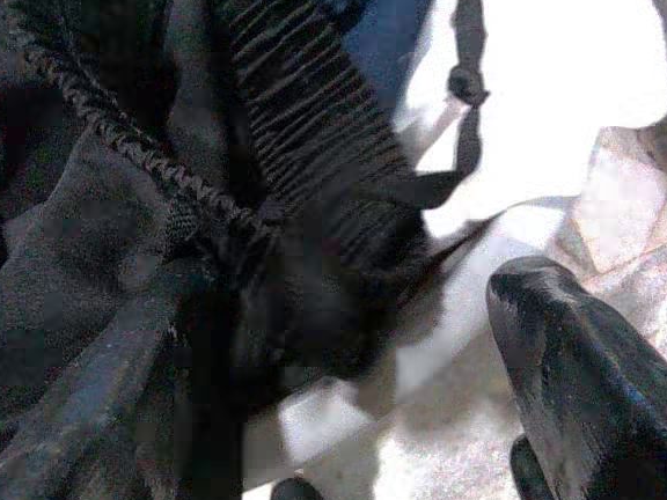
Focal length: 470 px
For this image, determine the depth of pixel (x=422, y=309). 10.1 cm
If you measured straight from pixel (x=661, y=311) to pixel (x=58, y=421) with a ruler, what would you get? 84.5 cm
Work out how far pixel (x=8, y=316) is from the camera's viewpoint. 9.0 cm
depth from camera for pixel (x=58, y=421) 5.5 cm
Who's farther from the camera here, pixel (x=661, y=311) or pixel (x=28, y=57)? pixel (x=661, y=311)
For this image, determine the depth of pixel (x=364, y=487). 61.1 cm
Pixel (x=167, y=98) is how far from the camera? 10.4 cm
